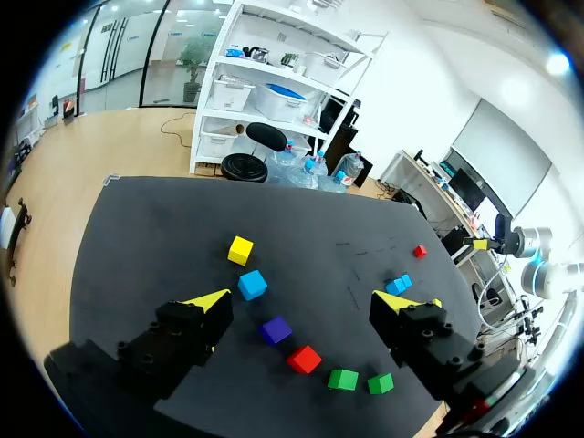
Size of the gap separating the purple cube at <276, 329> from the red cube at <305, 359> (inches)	1 inch
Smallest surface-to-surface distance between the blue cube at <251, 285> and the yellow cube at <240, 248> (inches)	1 inch
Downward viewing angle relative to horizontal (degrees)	41 degrees
